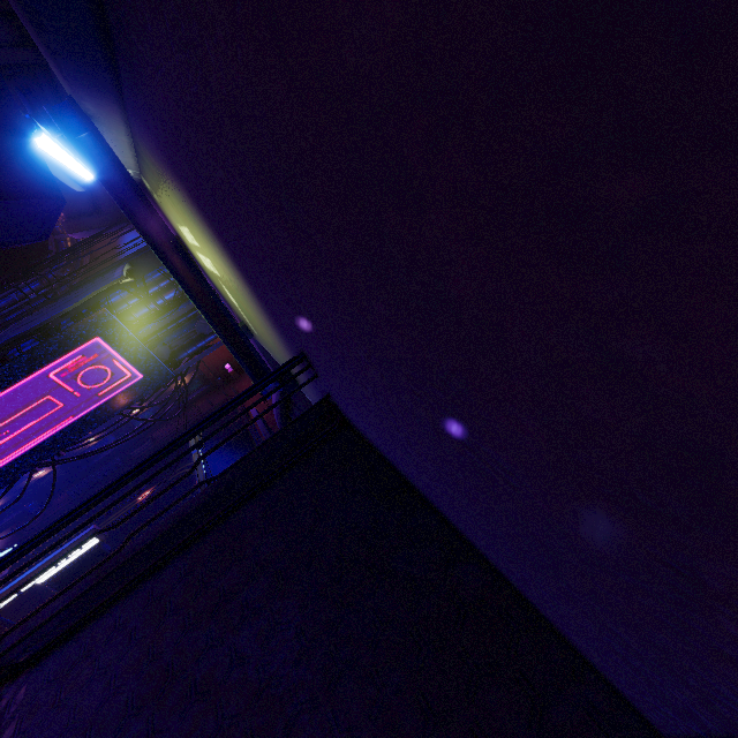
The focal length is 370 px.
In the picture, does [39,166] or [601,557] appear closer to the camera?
[601,557]

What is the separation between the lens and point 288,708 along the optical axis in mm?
2828

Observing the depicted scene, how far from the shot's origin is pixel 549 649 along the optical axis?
2475mm

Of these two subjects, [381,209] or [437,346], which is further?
[437,346]

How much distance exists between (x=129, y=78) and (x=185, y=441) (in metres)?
3.40

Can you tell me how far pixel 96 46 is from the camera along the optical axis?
9.49 ft

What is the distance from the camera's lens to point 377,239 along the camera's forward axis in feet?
3.99

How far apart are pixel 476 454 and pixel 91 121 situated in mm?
6546

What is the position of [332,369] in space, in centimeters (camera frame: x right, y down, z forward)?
(-35, 1, 354)

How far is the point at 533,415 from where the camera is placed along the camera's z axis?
1.09 metres

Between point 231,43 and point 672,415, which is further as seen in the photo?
point 231,43

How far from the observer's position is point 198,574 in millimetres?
4199

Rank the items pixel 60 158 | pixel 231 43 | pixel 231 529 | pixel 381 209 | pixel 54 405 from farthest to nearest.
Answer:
pixel 54 405 > pixel 60 158 > pixel 231 529 > pixel 231 43 > pixel 381 209

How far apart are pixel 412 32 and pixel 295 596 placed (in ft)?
13.3

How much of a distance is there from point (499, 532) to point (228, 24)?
2.58 m

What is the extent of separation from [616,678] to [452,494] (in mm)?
1263

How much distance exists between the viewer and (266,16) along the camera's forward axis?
972 mm

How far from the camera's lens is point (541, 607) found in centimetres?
245

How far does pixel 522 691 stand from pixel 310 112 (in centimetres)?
332

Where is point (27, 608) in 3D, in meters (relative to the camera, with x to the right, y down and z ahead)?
(-23.93, 16.75, 25.83)

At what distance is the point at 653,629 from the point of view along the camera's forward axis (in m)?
1.29

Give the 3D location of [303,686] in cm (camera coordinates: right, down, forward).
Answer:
(-51, 250, 290)

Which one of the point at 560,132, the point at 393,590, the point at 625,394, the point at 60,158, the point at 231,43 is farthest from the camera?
the point at 60,158
